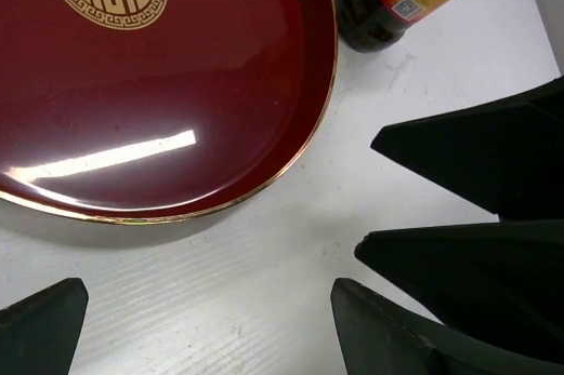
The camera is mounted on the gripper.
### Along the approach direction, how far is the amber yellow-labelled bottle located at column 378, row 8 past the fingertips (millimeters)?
236 mm

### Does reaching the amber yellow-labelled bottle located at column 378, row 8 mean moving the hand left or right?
right

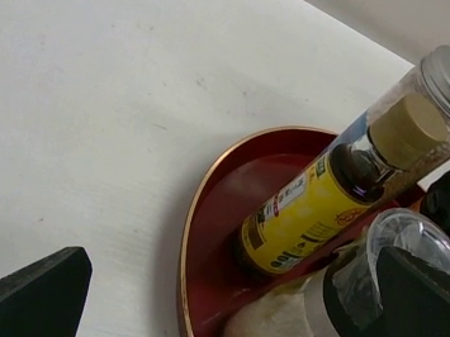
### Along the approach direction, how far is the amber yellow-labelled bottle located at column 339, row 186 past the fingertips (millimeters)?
83 mm

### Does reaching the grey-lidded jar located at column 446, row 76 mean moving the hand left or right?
right

